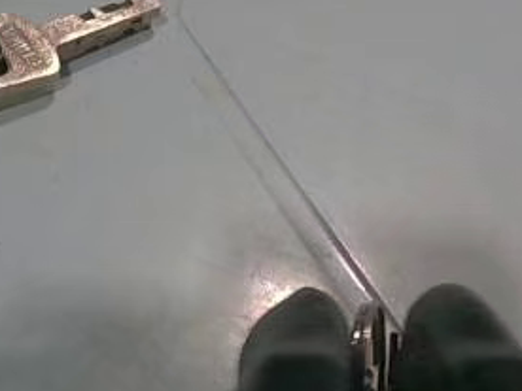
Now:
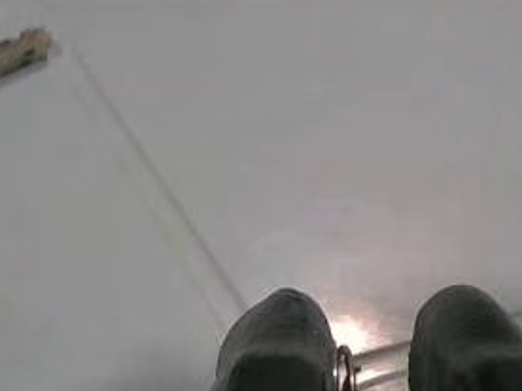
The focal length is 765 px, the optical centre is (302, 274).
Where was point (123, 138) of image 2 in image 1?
[249, 130]
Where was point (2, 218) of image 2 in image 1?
[128, 221]
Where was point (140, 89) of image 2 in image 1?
[260, 71]
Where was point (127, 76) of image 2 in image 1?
[243, 54]
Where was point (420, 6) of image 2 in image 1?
out of view
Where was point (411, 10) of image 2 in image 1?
out of view
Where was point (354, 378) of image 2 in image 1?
out of view
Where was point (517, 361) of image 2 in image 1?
on the gripper
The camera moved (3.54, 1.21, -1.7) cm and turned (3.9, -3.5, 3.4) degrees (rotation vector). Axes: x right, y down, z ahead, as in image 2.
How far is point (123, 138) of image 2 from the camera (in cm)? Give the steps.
Match in image 1: (249, 130)
Lens distortion: small
With the camera's turn undone = (249, 130) rotated by (-3.9, 3.5, -3.4) degrees = (289, 186)
Parallax in x = 289 - 123 = 166 px
Pixels from centre = 289 - 302 = -13 px
Depth = (focal length * move right - pixels from centre * move ahead) / parallax = (765 * 3.54 - (-13) * (-1.7)) / 166 = (2708.1 - 22.1) / 166 = 2686 / 166 = 16.2 cm
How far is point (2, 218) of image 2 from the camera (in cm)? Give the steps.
Match in image 1: (128, 221)
Lens distortion: small
With the camera's turn undone = (128, 221) rotated by (-3.9, 3.5, -3.4) degrees = (176, 282)
Parallax in x = 176 - 2 = 174 px
Pixels from centre = 176 - 302 = -126 px
Depth = (focal length * move right - pixels from centre * move ahead) / parallax = (765 * 3.54 - (-126) * (-1.7)) / 174 = (2708.1 - 214.2) / 174 = 2493.9 / 174 = 14.3 cm
